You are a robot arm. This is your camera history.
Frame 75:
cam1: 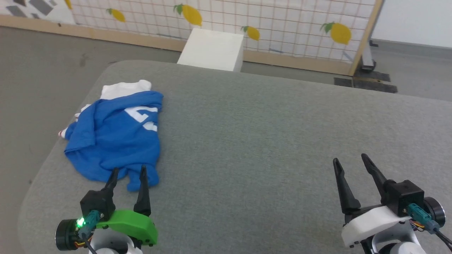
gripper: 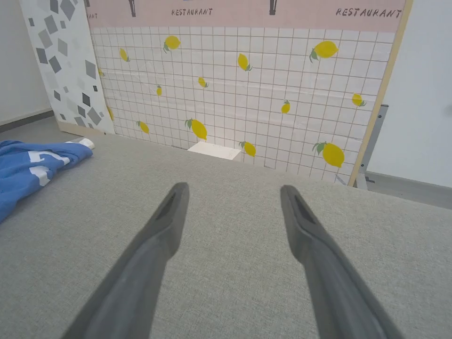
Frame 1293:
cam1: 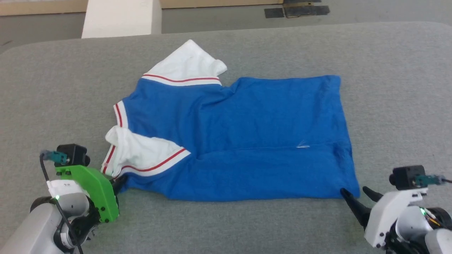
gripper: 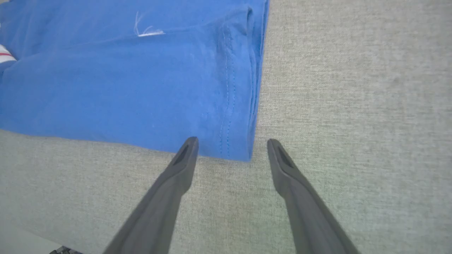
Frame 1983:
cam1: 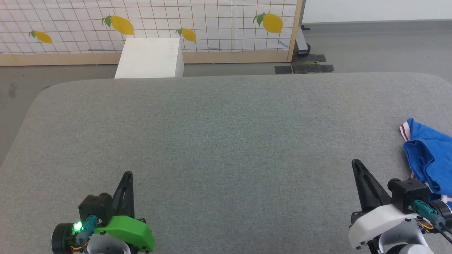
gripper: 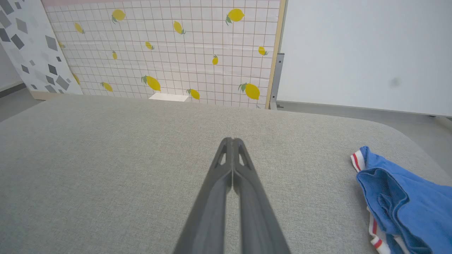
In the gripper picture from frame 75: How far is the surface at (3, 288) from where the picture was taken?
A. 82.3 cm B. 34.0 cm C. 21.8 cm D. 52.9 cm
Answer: C
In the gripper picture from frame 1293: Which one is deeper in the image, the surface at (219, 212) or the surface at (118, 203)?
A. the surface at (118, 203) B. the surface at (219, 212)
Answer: A
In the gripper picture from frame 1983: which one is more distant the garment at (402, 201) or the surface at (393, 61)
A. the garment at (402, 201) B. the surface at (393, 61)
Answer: B
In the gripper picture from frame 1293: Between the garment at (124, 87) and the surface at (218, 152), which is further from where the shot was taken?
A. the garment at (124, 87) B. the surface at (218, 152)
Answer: A
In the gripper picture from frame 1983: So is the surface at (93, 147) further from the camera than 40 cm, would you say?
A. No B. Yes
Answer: A
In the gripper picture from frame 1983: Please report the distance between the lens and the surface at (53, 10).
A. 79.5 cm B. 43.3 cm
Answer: A
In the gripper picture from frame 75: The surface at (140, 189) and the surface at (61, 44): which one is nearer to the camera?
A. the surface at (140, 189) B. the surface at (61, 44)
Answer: A
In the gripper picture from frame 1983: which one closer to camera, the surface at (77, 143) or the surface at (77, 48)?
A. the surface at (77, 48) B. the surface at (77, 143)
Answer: B
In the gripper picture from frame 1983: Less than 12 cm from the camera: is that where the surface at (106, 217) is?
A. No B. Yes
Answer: A
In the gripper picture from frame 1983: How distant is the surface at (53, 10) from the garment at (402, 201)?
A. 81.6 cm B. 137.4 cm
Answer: B
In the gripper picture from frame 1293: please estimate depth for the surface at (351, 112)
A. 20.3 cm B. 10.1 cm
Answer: B
